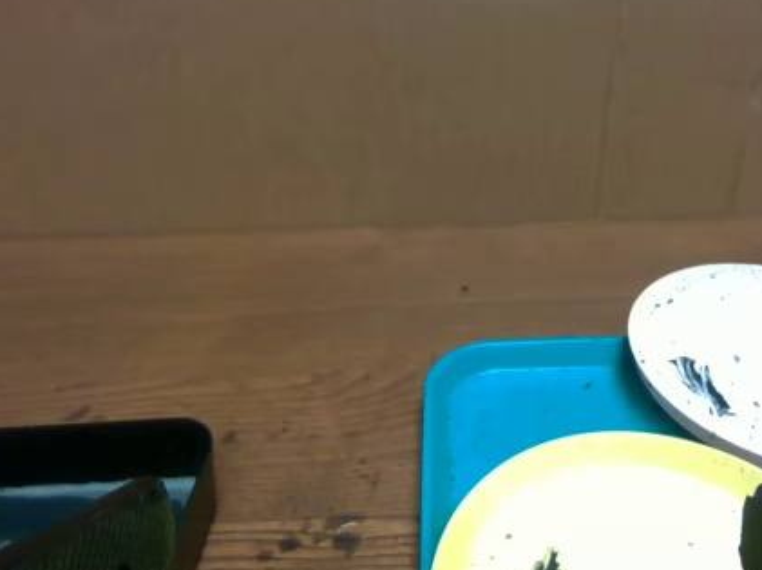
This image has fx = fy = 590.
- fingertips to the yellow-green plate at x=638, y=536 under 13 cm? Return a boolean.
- false
